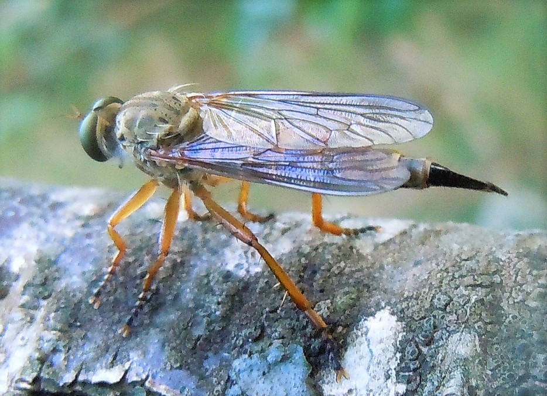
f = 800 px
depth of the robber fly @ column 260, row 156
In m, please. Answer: 0.035 m.
